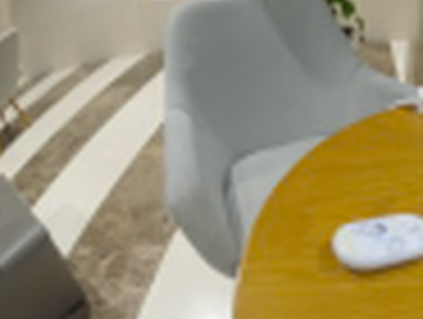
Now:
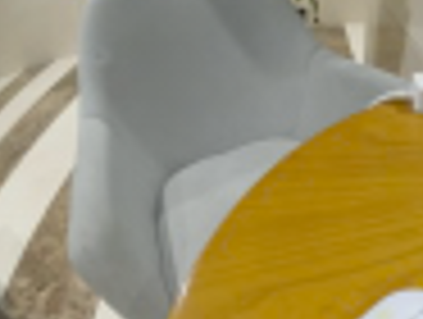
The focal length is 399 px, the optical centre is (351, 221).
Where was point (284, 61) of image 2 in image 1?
[332, 74]
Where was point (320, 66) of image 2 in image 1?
[362, 79]
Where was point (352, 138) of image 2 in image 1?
[373, 128]
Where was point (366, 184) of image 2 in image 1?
[378, 153]
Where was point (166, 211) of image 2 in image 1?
[234, 186]
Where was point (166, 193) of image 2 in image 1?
[233, 172]
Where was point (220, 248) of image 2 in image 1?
[291, 179]
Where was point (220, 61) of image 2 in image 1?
[281, 72]
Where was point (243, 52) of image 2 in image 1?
[299, 65]
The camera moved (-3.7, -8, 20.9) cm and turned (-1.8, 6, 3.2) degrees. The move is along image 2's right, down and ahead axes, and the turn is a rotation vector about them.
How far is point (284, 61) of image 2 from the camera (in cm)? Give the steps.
In image 1: (332, 74)
Lens distortion: too large to triangulate
Depth by eye ≈ 89.9 cm
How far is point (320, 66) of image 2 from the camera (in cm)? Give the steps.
In image 1: (362, 79)
Lens distortion: too large to triangulate
Depth by eye ≈ 88.1 cm
